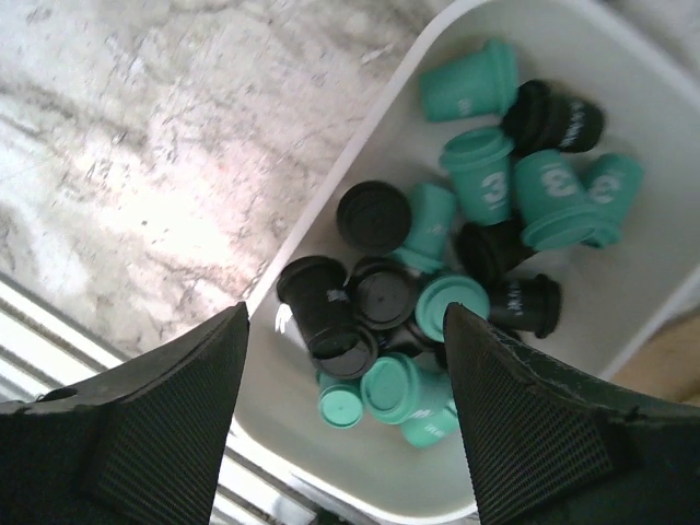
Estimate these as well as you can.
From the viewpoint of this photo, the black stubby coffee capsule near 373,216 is 20.2 cm away.
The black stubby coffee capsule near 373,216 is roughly 3.5 cm across.
